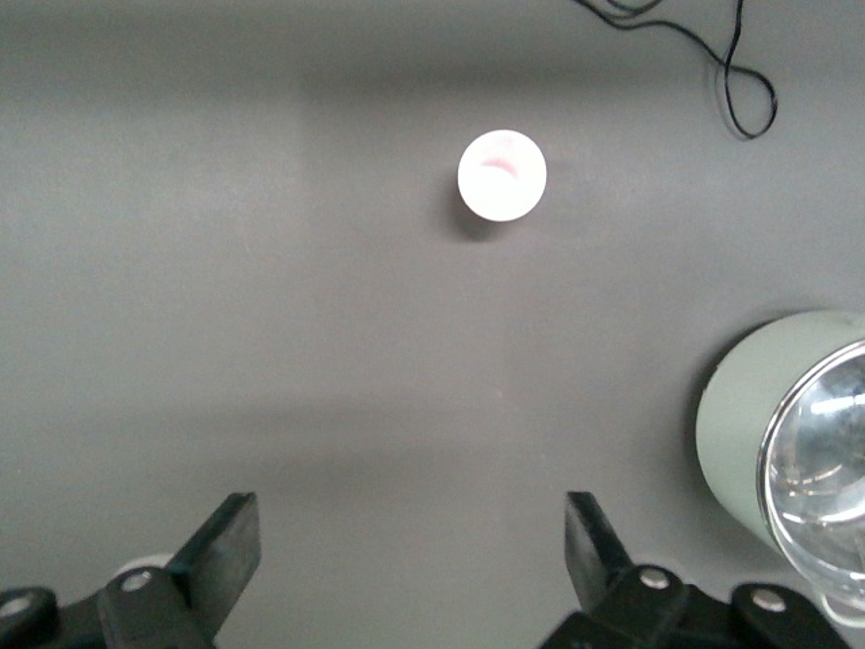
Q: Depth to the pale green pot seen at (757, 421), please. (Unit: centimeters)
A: That's 44.4 cm.
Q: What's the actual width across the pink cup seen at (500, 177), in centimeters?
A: 8.2 cm or so.
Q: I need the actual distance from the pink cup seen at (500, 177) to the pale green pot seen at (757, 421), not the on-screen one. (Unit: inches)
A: 12.8 in or so.
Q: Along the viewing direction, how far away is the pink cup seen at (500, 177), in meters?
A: 0.530 m from the camera.
